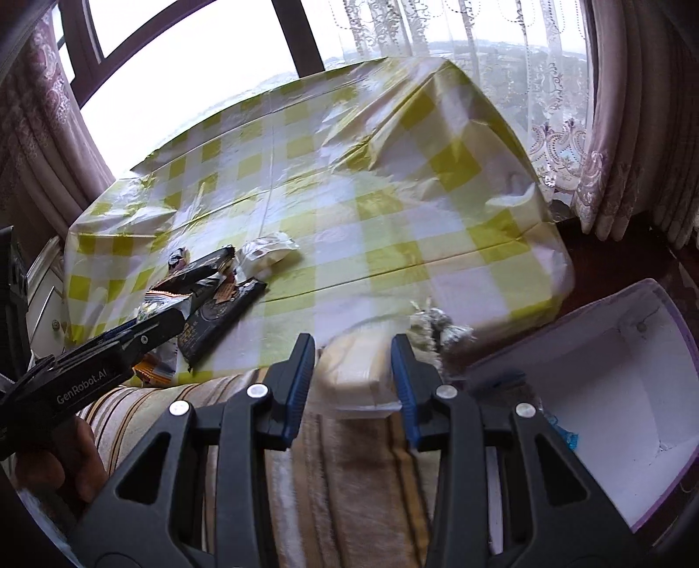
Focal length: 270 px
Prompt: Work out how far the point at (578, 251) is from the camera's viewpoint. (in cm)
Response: 87.5 cm

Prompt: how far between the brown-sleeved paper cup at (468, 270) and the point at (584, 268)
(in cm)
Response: no brown-sleeved paper cup in this image

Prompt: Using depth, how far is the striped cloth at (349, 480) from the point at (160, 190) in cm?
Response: 72.2 cm

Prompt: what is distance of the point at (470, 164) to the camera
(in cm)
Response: 27.9 cm

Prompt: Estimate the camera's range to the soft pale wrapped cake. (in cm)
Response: 10.0 cm

